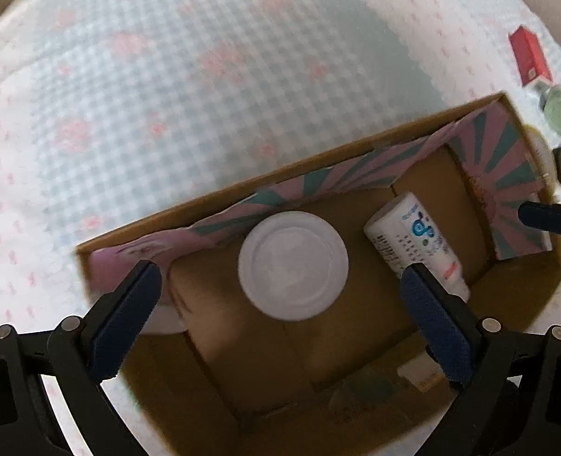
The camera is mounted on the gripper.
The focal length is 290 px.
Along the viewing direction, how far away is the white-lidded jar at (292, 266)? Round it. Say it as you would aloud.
Sixteen centimetres
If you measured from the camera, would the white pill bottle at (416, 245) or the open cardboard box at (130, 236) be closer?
The open cardboard box
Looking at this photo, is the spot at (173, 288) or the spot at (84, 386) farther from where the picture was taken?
The spot at (173, 288)
